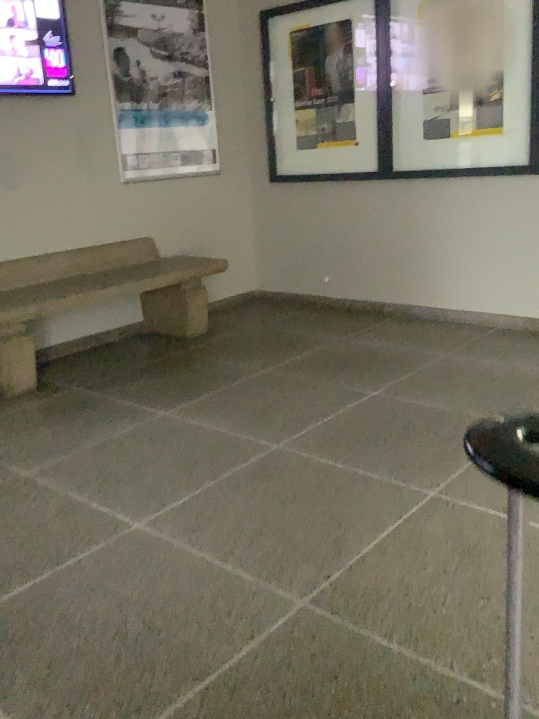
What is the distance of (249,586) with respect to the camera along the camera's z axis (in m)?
1.97

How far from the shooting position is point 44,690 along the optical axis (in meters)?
1.63

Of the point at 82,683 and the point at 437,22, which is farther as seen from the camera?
the point at 437,22

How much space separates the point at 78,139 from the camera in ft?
13.8

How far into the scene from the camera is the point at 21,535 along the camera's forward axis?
230cm

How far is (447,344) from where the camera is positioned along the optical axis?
4.01 m

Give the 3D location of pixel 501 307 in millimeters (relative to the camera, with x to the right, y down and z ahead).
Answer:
(1366, -307, 4183)

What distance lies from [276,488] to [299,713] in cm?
103

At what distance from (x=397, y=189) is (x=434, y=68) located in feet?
2.42

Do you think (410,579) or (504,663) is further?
(410,579)

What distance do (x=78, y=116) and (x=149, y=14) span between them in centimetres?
86

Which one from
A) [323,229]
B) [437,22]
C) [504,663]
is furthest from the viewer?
[323,229]

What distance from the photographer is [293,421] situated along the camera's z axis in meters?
3.09

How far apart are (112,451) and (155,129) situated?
2521 millimetres

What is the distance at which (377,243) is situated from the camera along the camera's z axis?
183 inches

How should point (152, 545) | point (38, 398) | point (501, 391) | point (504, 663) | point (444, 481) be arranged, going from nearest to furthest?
point (504, 663) < point (152, 545) < point (444, 481) < point (501, 391) < point (38, 398)

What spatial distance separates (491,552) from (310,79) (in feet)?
11.8

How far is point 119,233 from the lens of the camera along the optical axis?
453 cm

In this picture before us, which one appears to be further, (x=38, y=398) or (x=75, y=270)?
(x=75, y=270)

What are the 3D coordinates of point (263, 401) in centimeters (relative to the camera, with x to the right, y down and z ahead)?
(-3, 19, 335)

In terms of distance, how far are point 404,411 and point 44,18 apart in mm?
2887

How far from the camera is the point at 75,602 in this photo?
6.34 feet

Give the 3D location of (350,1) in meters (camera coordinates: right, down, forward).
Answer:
(0.50, -2.20, 4.30)
